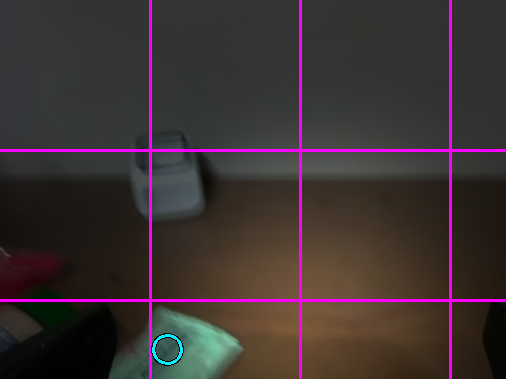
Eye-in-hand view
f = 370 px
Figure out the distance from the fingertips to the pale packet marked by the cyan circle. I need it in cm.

Close to 22.7 centimeters.

